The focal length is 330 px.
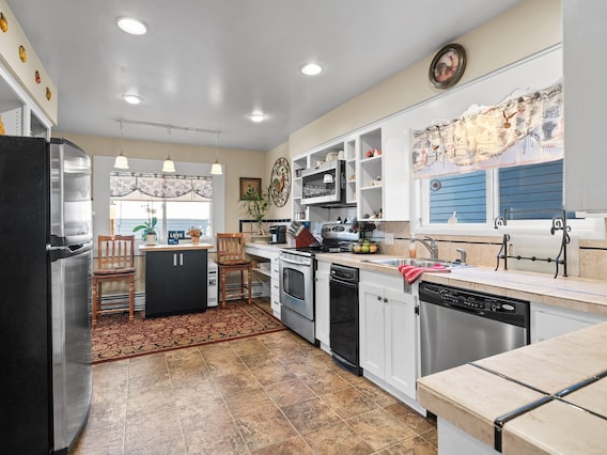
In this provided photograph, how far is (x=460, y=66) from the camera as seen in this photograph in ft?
7.51

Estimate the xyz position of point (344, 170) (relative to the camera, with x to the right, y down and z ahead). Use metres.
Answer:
(0.42, -0.60, 3.47)

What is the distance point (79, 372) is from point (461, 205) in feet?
9.09

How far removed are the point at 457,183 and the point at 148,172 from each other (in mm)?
4235

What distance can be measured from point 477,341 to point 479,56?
178 centimetres

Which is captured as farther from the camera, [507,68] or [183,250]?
[183,250]

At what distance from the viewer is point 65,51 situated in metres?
2.36

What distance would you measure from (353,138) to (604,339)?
2.75 metres

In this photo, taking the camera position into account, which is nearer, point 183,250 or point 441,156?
point 441,156

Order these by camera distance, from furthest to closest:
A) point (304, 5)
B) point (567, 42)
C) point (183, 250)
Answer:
point (183, 250) > point (304, 5) > point (567, 42)

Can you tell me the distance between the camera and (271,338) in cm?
349

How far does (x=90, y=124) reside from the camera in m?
4.07

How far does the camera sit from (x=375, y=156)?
3.06m

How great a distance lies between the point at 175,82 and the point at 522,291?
9.74 ft

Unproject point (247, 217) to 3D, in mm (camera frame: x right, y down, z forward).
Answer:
(-960, -173, 5626)

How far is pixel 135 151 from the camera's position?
4857 mm

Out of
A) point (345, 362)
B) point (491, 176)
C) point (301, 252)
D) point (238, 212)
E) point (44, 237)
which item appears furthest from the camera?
point (238, 212)

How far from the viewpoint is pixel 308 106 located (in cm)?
358

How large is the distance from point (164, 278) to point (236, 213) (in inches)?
66.6

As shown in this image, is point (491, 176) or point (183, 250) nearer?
point (491, 176)

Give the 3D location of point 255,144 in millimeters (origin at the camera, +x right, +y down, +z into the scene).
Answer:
(-763, -1320, 5272)

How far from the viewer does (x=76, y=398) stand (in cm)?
181

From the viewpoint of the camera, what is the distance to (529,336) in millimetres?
1506
